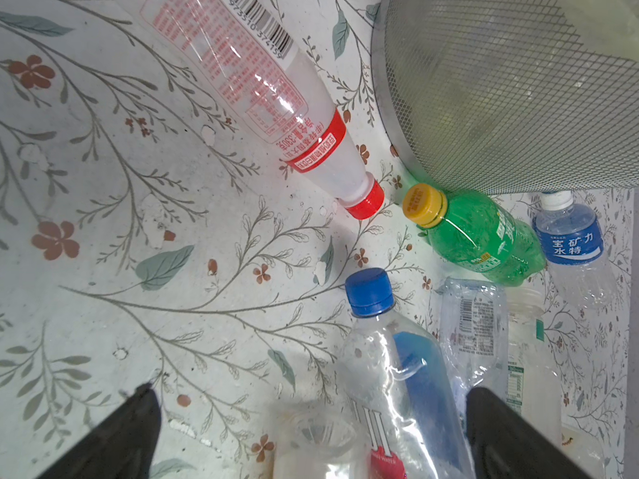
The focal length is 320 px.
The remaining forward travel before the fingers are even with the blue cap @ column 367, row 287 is 4.2 inches.
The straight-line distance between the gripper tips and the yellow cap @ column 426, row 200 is 7.2 inches.
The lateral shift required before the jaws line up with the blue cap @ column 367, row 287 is 1.2 inches to the right.
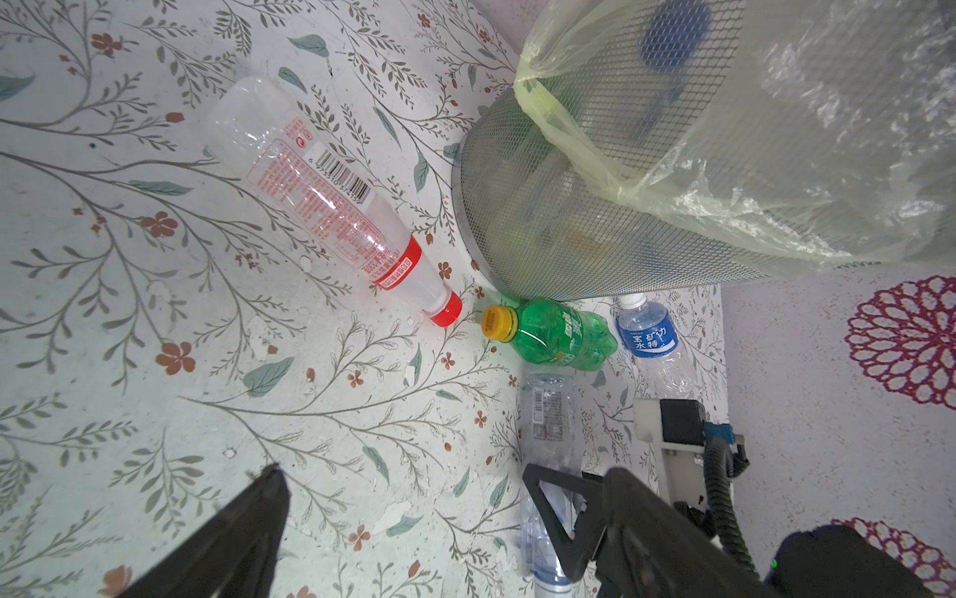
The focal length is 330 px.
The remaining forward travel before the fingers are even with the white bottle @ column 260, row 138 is 5.4 inches.
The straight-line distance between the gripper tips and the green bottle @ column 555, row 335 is 9.3 inches.
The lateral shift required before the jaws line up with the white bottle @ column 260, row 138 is 4.2 inches to the left.
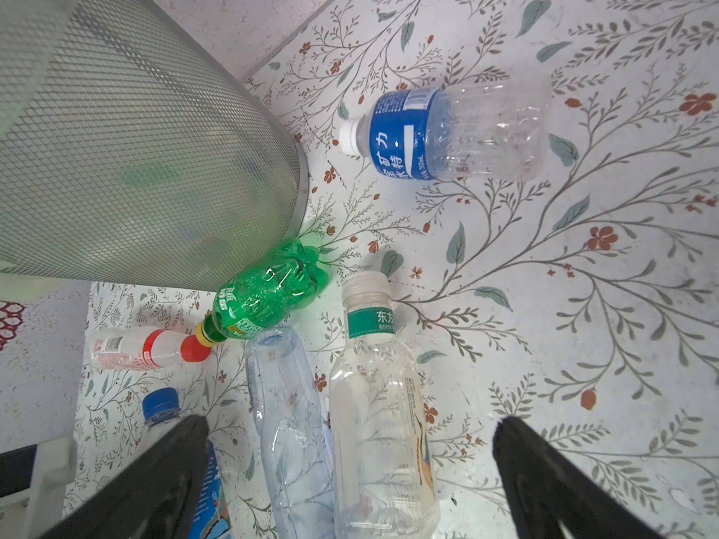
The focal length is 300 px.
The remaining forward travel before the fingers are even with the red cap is 8.6 inches.
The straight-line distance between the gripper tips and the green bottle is 7.7 inches.
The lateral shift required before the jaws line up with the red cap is 7.7 inches to the left.
